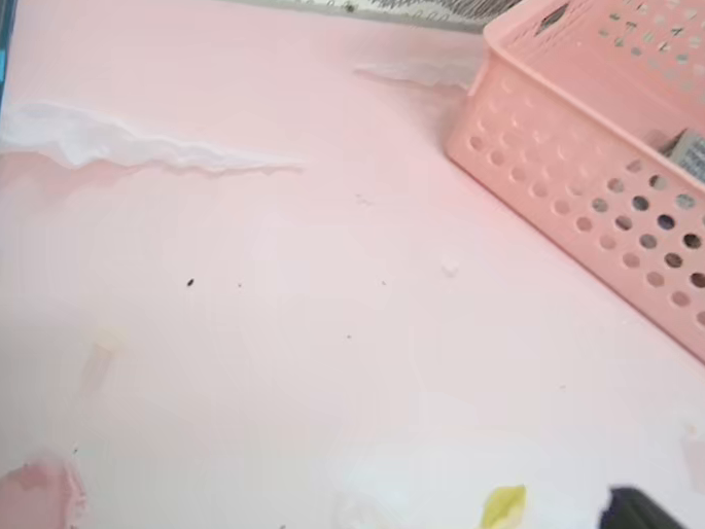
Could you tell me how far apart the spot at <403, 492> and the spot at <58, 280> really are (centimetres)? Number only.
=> 17.0
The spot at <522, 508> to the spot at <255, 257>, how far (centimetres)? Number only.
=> 15.6
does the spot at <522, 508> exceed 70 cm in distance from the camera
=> no
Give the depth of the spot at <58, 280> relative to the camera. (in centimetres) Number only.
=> 30.3
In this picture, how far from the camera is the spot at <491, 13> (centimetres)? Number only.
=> 60.0
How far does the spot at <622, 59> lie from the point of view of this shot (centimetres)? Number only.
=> 58.6
